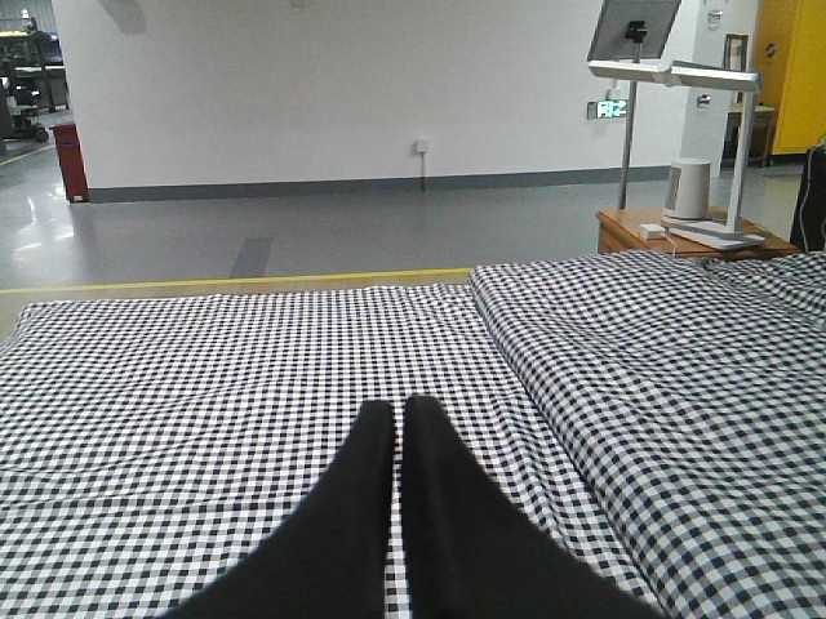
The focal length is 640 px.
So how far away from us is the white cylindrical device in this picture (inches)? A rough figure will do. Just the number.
76
